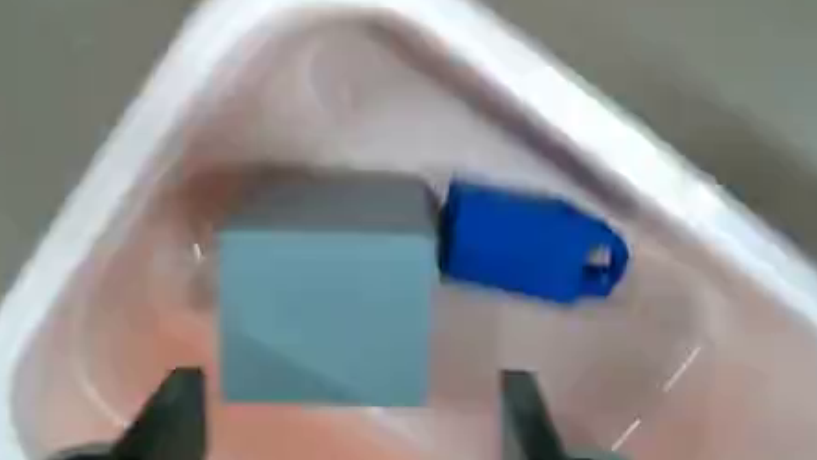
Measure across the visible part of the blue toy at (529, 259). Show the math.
Real size ≈ 5.1 cm
Opposite edges: (521, 296), (545, 196)
Size in pixels = sqrt((545 - 521)^2 + (296 - 196)^2) = 103 px
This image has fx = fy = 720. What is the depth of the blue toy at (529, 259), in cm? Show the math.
Distance = focal length * real size / size in pixels = 720 * 5.1 / 103 = 35.7 cm
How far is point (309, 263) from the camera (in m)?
0.277
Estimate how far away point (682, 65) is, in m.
0.374
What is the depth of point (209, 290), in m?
0.378
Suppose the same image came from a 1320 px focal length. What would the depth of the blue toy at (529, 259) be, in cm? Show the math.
Distance = focal length * real size / size in pixels = 1320 * 5.1 / 103 = 65.4 cm
